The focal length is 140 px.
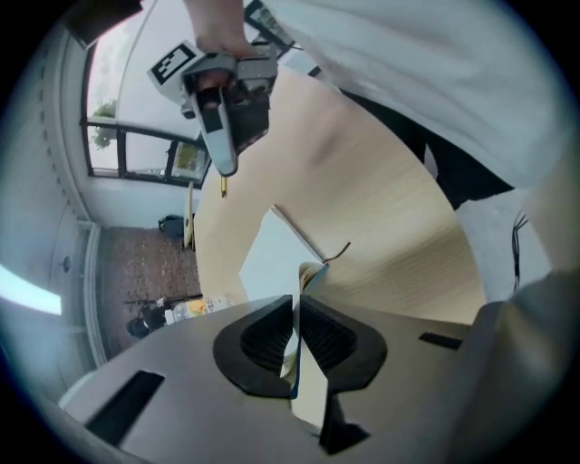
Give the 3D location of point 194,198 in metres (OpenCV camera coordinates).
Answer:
(-1.787, -0.591, 2.132)

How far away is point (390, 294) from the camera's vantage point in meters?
0.125

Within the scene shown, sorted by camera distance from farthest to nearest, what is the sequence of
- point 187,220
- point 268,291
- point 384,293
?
1. point 187,220
2. point 268,291
3. point 384,293

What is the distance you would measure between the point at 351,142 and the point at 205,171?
2.705 meters

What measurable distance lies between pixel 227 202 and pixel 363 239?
1.321 ft

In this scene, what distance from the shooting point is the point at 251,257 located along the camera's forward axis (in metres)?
0.288

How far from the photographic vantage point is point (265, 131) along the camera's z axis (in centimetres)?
14.8

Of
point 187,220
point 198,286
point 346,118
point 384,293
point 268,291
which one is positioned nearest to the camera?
point 384,293

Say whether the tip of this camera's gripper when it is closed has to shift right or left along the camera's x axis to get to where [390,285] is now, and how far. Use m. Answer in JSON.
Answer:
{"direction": "right", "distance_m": 0.098}

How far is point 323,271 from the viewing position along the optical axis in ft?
0.588

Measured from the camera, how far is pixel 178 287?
208.4cm

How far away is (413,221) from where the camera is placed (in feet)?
0.371

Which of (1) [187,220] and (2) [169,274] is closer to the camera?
(1) [187,220]

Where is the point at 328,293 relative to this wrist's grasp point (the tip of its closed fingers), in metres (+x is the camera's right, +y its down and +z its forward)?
(0.040, 0.032, 0.066)

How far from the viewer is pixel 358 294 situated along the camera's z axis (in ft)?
0.490

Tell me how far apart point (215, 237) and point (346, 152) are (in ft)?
1.652

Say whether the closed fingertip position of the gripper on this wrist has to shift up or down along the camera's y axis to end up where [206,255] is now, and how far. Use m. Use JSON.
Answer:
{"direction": "down", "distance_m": 0.061}

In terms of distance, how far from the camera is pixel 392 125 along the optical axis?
11.8 centimetres

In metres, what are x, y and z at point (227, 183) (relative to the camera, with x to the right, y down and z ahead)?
(-0.215, -0.155, 0.413)

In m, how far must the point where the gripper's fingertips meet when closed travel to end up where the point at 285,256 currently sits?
0.107

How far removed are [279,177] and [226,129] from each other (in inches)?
5.32

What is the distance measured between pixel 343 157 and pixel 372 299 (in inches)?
7.15

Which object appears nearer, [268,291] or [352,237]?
[352,237]

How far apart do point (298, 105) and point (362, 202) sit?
23.7 cm

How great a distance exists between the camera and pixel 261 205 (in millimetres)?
279

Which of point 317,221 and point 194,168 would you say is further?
point 194,168

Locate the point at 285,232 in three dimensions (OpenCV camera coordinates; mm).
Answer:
(-13, 3, 216)
